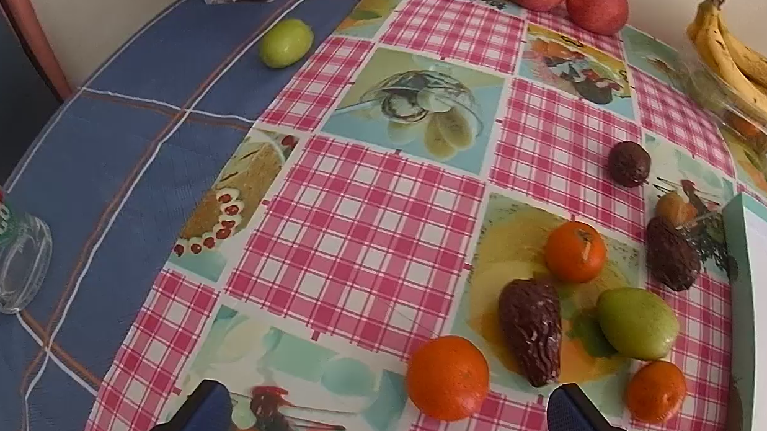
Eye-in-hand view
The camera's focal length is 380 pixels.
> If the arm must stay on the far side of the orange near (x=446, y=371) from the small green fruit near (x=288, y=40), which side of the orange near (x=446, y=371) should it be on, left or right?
Right
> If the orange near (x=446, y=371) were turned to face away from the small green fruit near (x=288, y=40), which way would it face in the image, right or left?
Right
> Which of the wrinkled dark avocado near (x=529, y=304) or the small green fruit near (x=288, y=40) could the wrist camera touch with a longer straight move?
The small green fruit
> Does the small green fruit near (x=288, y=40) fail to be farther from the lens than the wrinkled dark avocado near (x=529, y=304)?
No
